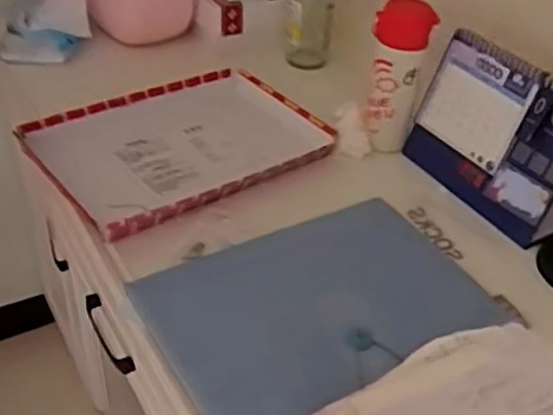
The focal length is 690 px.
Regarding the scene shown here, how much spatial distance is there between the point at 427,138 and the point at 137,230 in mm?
382

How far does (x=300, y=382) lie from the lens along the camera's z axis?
2.066ft

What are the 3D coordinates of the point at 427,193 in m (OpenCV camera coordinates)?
(0.185, -0.017, 0.838)

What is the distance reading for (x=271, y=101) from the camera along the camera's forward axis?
3.191 feet

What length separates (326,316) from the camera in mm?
651

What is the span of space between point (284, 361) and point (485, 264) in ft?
0.87

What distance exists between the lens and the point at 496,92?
79.5cm

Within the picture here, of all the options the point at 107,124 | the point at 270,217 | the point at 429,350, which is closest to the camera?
the point at 429,350

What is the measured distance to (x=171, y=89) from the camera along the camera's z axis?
988 mm

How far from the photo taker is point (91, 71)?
3.594 feet

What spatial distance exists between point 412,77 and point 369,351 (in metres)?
0.37

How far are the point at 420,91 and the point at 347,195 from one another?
16.5cm

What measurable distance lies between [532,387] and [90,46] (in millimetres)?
847

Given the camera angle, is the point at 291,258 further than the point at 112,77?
No

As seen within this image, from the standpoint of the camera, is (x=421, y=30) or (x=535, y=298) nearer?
(x=535, y=298)

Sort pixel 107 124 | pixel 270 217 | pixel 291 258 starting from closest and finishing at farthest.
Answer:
pixel 291 258 → pixel 270 217 → pixel 107 124

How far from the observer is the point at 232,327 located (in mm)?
667

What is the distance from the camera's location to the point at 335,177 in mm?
861

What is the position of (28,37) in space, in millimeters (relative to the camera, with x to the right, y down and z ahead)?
(-373, -257, 1055)

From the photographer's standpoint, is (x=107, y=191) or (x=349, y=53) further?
(x=349, y=53)

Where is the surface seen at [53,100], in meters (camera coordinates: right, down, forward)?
(-0.353, -0.169, 1.108)

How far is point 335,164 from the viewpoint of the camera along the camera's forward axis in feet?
2.89

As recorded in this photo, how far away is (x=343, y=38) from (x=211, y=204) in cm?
38.0
